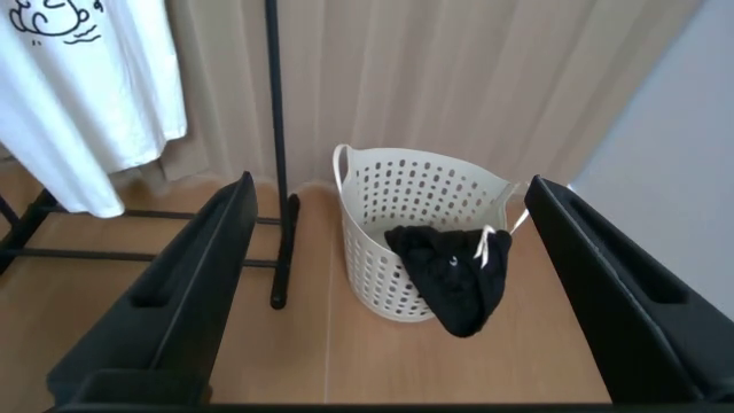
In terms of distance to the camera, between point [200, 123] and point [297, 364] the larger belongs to point [200, 123].
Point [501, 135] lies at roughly 117.8 centimeters from the camera.
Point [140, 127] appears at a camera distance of 82.2 centimeters.
